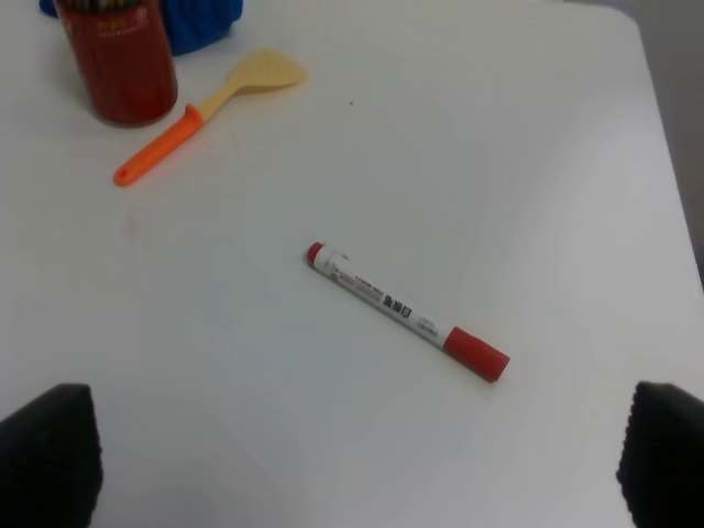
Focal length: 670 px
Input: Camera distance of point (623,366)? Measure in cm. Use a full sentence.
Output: The distance from the camera to point (623,366) comes out to 41.8 centimeters.
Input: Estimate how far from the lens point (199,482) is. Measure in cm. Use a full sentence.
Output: The depth of point (199,482) is 36.0 centimeters.
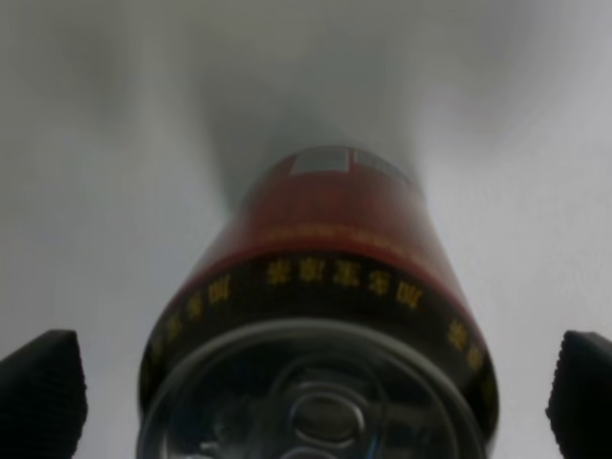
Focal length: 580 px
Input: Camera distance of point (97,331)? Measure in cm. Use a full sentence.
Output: The distance from the camera to point (97,331) comes out to 21.1 centimeters.
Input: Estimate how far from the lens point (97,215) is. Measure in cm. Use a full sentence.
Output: The depth of point (97,215) is 19.8 centimeters.
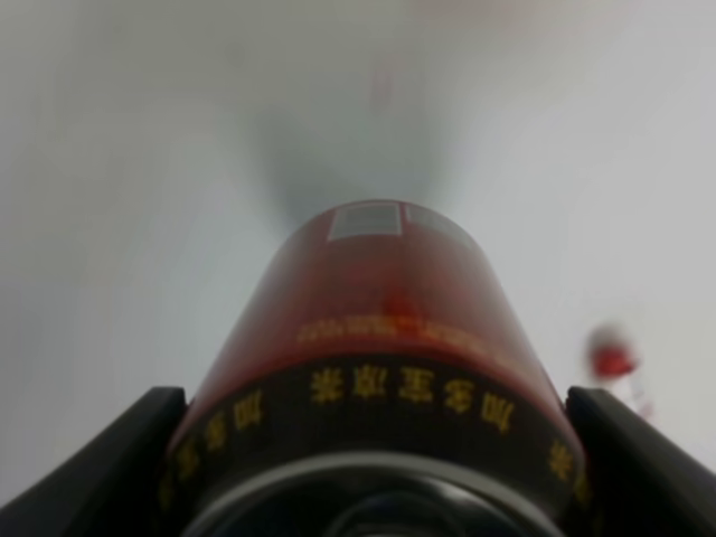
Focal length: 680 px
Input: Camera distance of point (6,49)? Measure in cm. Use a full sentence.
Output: The distance from the camera to point (6,49) comes out to 24.0 centimeters.
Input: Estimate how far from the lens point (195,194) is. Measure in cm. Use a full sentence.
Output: The depth of point (195,194) is 24.8 centimeters.
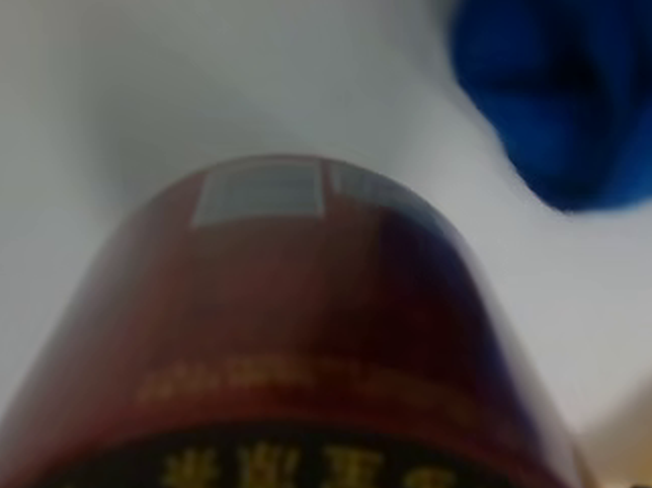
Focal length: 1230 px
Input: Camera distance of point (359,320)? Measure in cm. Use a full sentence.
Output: The distance from the camera to point (359,320) comes out to 10.4 centimeters.
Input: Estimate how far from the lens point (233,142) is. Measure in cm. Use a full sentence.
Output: The depth of point (233,142) is 22.8 centimeters.
